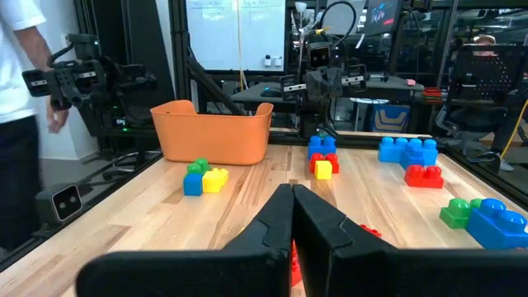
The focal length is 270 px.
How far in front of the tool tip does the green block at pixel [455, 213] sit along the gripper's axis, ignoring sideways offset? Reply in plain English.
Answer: Estimated 25 centimetres.
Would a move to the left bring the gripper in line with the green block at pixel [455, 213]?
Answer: No.
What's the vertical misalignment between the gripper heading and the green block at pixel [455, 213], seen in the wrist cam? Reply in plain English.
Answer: Just 18 centimetres down.
